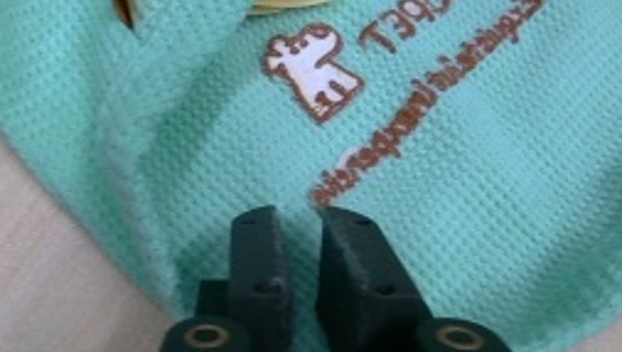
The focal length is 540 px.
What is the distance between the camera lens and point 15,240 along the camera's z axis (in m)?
0.11

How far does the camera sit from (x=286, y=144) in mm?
103

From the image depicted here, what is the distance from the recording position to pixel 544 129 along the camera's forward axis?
0.12 m

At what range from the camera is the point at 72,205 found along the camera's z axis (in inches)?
3.72

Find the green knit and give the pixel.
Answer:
(495, 146)

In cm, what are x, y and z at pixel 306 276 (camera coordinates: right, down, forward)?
(-0.1, 1.8, 9.7)

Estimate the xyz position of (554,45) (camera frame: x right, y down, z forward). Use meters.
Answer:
(0.056, -0.030, 0.132)

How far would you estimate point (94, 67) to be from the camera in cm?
9.6

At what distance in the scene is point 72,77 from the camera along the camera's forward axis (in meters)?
0.10

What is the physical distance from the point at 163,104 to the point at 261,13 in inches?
1.28

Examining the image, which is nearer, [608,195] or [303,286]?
[303,286]

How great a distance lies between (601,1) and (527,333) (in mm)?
88

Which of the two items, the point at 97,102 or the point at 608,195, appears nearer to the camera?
the point at 97,102

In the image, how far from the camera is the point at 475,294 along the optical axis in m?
0.10

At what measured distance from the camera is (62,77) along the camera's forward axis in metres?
0.10

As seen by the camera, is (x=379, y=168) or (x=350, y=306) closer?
(x=350, y=306)
